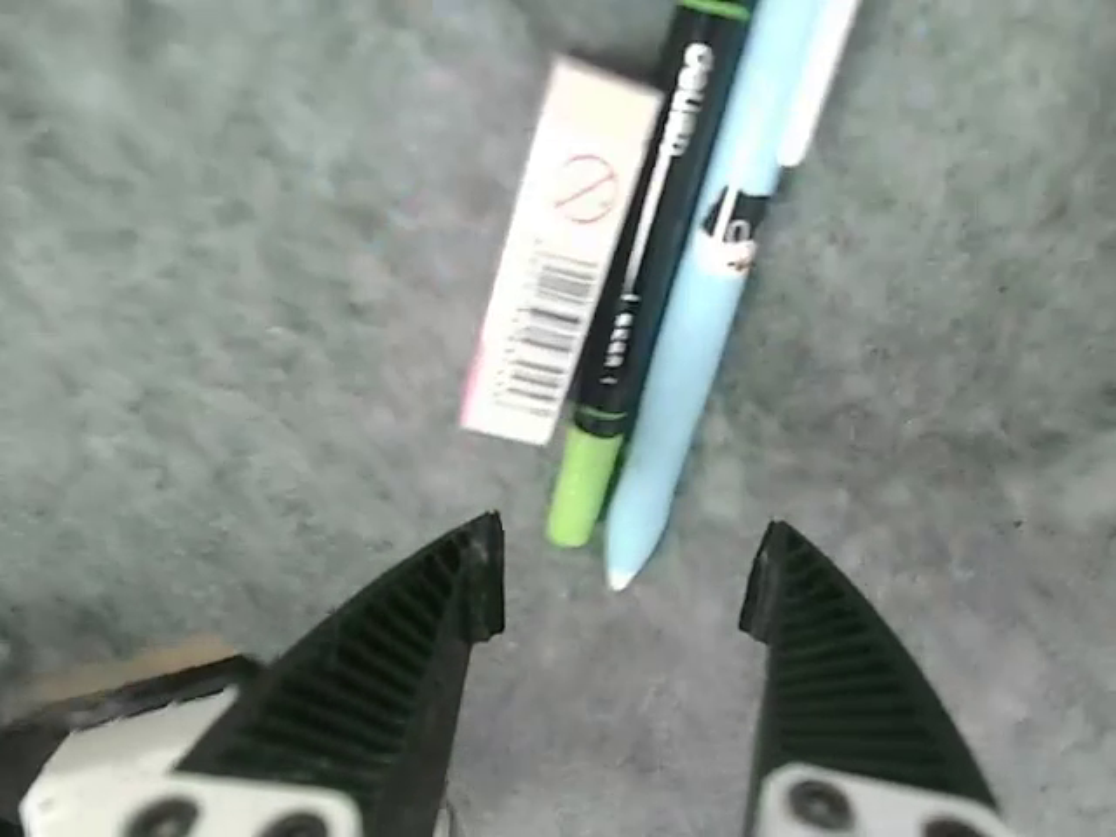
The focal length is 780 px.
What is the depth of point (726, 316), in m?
0.131
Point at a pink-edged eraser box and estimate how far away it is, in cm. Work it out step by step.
Position in the image: (555, 281)
Endpoints: (511, 438), (610, 74)
Apparent span = √((610 − 511)² + (438 − 74)²) = 377 px
Actual span ≈ 5.8 cm
Distance from the camera = focal length × actual span / apparent span = 780 × 5.8 / 377 = 12.0 cm
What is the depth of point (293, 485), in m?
0.159
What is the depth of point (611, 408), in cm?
13.9
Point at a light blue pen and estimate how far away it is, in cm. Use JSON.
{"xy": [715, 297], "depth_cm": 12.8}
